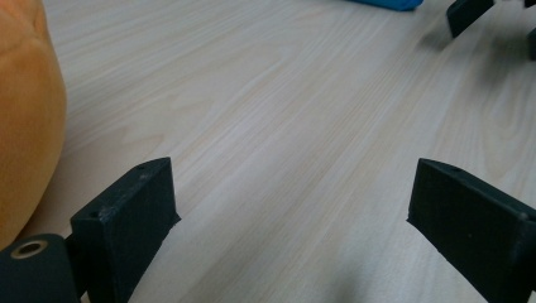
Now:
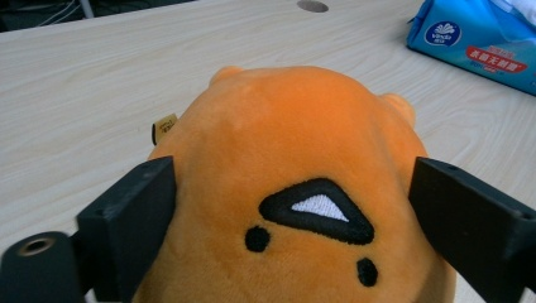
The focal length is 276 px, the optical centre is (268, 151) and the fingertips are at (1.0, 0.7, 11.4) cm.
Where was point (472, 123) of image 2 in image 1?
[291, 40]
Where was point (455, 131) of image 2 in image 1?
[268, 51]
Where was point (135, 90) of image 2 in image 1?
out of view
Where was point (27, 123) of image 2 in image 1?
out of view
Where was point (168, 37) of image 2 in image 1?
out of view
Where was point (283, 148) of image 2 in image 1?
out of view
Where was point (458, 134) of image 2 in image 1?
[270, 53]
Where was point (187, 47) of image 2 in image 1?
out of view
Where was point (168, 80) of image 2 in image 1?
out of view
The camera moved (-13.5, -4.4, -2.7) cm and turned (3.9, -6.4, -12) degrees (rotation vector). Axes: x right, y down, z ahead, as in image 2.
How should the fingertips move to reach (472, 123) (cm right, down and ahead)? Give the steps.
Same point in image 1: (291, 40)
Lens distortion: small
Corrected for the turn = (291, 40) rotated by (-3.9, 6.4, 12) degrees = (342, 70)
Shift in x = 342 - 472 = -130 px
Pixels from centre = 342 - 268 = 74 px
Depth = (focal length * move right - pixels from centre * move ahead) / shift = (276 * (-13.5) - 74 * (-2.7)) / (-130) = (-3726 - (-199.8)) / (-130) = -3526.2 / (-130) = 27.1 cm
Right of the camera ≈ 20.3 cm
Down from the camera ≈ -2.9 cm
From the fingertips = (right, down, depth) - fingertips = (20.3, -2.9, 27.1) - (1.0, 0.7, 11.4) = (19.3, -3.6, 15.7) cm
Is that point where the fingertips would close? no
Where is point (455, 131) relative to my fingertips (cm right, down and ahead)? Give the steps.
Same point in image 1: (268, 51)
Lens distortion: small
Corrected for the turn = (268, 51) rotated by (-3.9, 6.4, 12) degrees = (317, 76)
Shift in x = 317 - 455 = -138 px
Pixels from centre = 317 - 268 = 49 px
Depth = (focal length * move right - pixels from centre * move ahead) / shift = (276 * (-13.5) - 49 * (-2.7)) / (-138) = (-3726 - (-132.3)) / (-138) = -3593.7 / (-138) = 26.0 cm
Right of the camera ≈ 17.9 cm
Down from the camera ≈ -1.9 cm
From the fingertips = (right, down, depth) - fingertips = (17.9, -1.9, 26.0) - (1.0, 0.7, 11.4) = (16.9, -2.6, 14.6) cm
Is that point where the fingertips would close? no
